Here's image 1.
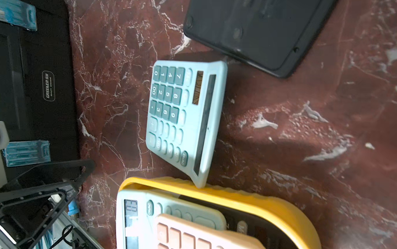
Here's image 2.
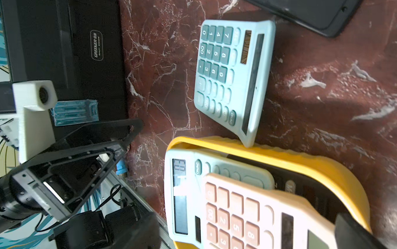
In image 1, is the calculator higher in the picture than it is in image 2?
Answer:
no
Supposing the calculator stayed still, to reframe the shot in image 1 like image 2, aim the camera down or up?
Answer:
down
